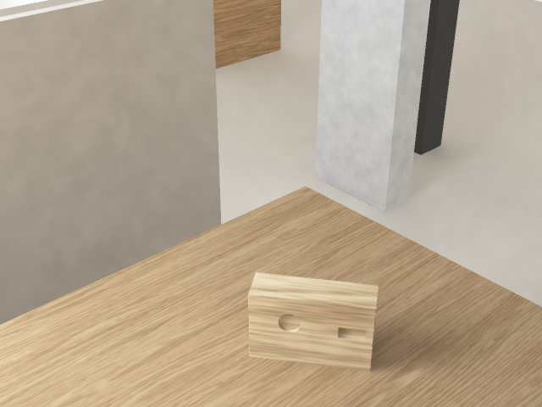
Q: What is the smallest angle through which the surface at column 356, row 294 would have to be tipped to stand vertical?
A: roughly 90°
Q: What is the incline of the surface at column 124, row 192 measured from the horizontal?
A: roughly 90°
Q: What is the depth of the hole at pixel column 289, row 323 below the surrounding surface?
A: roughly 0.4 cm
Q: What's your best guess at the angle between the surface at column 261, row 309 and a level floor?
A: roughly 90°
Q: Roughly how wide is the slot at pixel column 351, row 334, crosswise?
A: roughly 1.5 cm
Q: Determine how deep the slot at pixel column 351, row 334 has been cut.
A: roughly 0.8 cm
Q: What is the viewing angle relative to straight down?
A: roughly 60°
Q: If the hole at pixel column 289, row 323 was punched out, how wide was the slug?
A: roughly 2.7 cm
